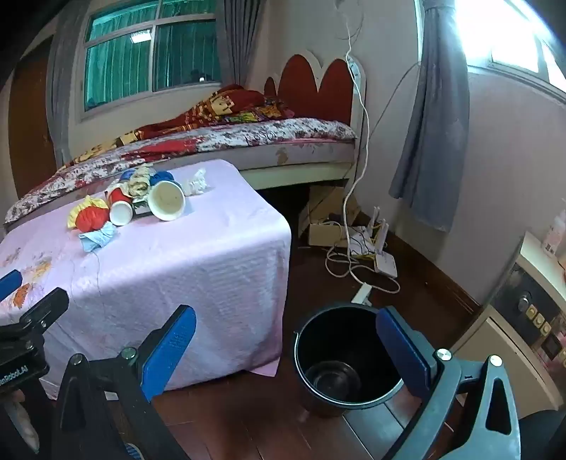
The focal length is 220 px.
In this photo, of pixel (288,170) and pixel (189,387), the more distant one is pixel (288,170).
Of pixel (166,208) and pixel (306,340), the shallower in depth is pixel (166,208).
Relative to the camera, pixel (340,147) sits at a depth of 39 in.
Pixel (189,387) lies at a distance from pixel (388,336) of about 24 in.
Relative to the camera, pixel (388,336) sits at a depth of 4 in.
Straight-line distance, pixel (166,208) to pixel (340,147): 36 in.
Along the camera's viewing axis, pixel (149,205) is 13 in out.
